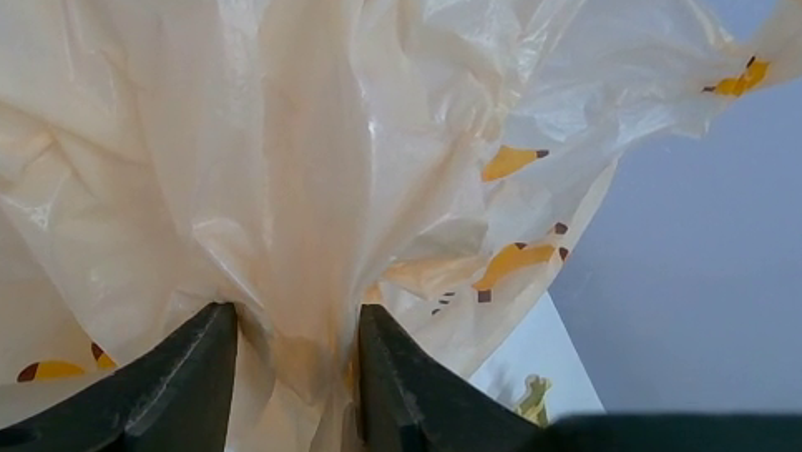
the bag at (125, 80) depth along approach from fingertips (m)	0.040
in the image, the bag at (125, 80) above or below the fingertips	above
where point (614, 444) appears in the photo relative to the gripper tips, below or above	below
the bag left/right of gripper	left
